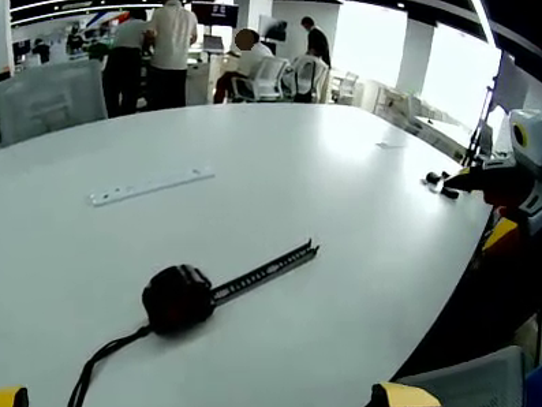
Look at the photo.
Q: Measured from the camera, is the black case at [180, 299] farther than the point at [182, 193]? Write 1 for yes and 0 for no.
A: 0
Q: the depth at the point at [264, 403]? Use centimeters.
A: 27.3 cm.
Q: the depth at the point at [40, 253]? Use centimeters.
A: 37.5 cm.
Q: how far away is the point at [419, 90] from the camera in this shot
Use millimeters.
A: 3803 mm.
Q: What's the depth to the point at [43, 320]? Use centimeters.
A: 28.1 cm.
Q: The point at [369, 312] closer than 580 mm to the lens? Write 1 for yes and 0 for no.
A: 1
